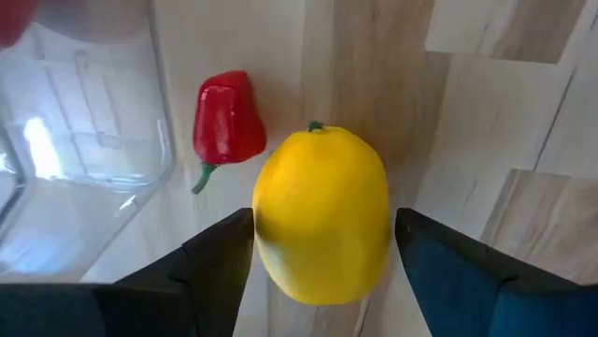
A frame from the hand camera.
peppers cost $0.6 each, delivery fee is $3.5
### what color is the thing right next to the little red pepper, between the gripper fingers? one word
yellow

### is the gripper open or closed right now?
it's open

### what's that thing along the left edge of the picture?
it's a clear see-through container.

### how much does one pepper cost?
$0.6 each

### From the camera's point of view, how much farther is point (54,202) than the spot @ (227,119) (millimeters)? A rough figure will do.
~68 mm.

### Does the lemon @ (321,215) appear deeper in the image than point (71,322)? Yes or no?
Yes.

